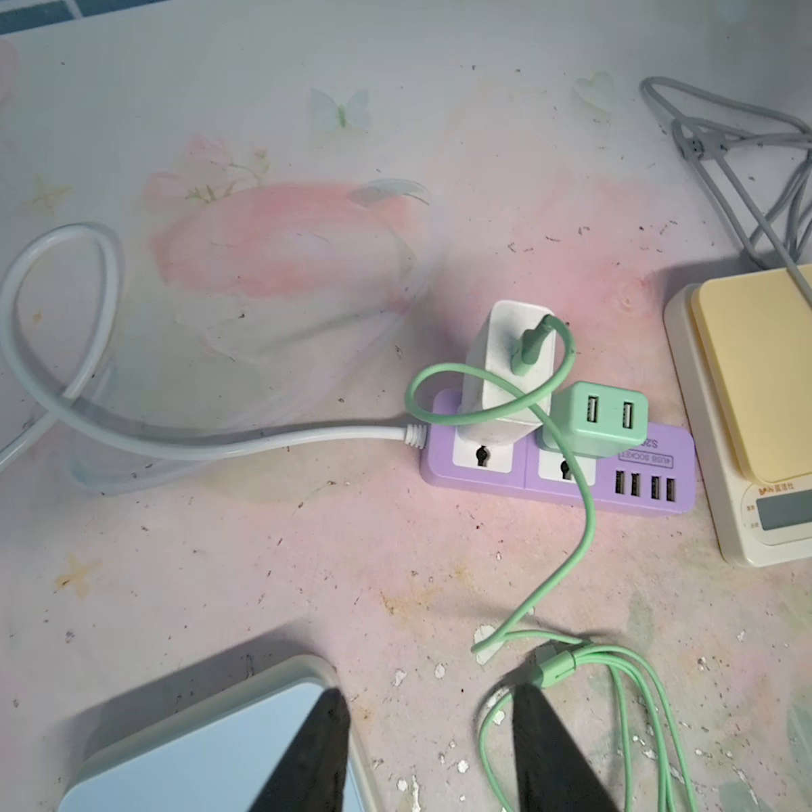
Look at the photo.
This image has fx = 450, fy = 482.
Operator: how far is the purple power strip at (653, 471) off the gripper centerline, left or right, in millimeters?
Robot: right by 131 millimeters
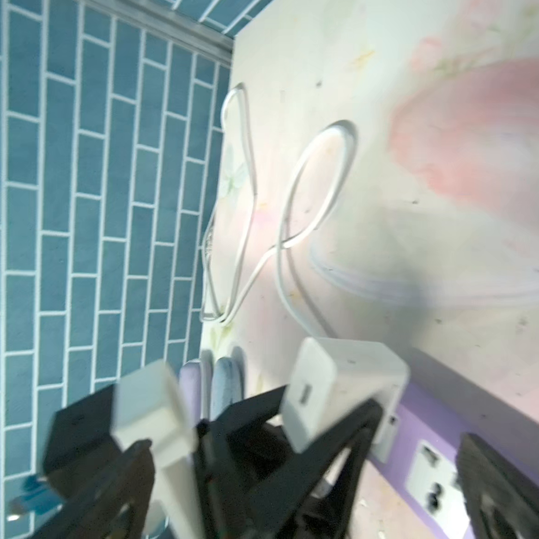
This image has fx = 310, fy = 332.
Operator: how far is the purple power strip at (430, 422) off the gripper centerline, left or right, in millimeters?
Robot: right by 74 millimeters
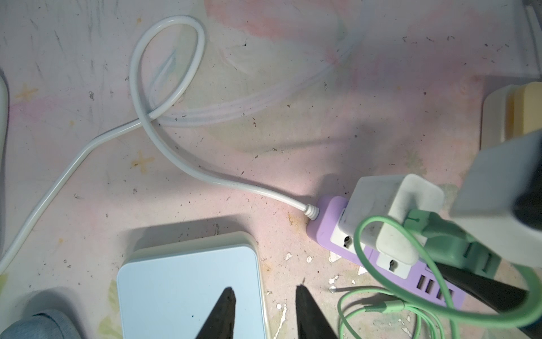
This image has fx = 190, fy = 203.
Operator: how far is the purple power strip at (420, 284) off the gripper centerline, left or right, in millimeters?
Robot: right by 156 millimeters
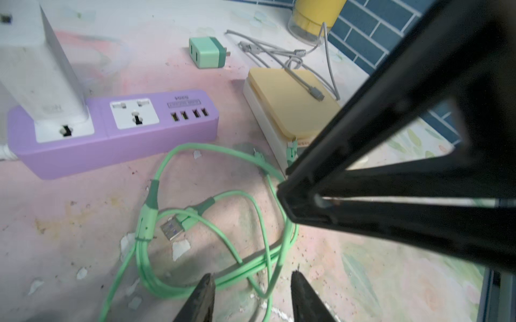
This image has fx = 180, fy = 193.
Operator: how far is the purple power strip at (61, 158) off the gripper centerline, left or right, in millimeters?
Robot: left by 143 millimeters
